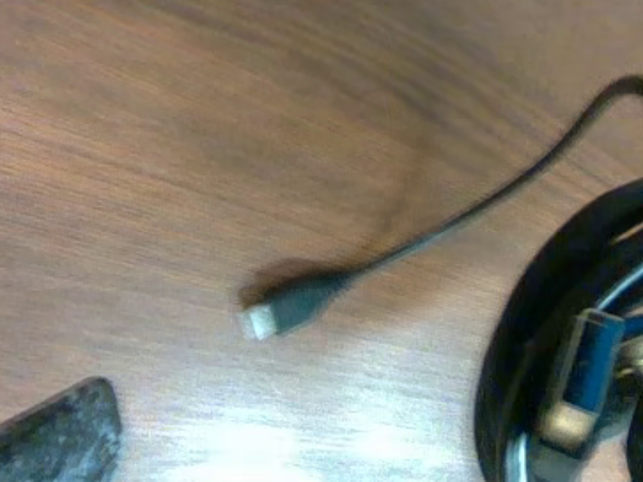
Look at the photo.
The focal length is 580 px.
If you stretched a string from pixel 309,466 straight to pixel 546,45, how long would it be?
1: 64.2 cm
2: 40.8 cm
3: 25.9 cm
3
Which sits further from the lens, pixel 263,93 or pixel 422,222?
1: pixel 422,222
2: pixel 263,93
1
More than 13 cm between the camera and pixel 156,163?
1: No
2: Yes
2
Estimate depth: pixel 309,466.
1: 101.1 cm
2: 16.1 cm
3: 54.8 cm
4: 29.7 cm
4
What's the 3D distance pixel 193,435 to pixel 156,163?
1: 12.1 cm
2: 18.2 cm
1
